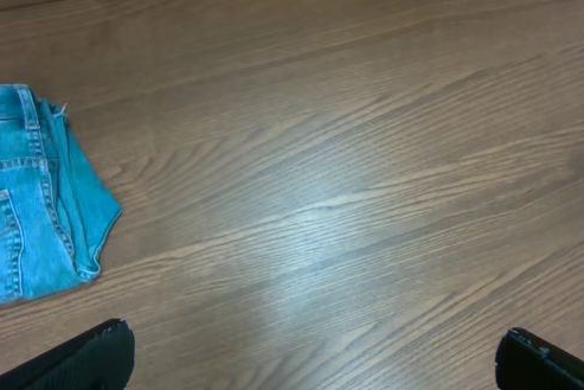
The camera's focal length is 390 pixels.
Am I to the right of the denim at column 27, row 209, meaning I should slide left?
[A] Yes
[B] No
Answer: A
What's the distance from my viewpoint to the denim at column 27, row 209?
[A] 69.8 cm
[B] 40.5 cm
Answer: B
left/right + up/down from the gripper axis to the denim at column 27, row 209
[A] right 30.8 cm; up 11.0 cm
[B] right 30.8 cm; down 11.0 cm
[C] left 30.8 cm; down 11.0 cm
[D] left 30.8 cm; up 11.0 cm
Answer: C
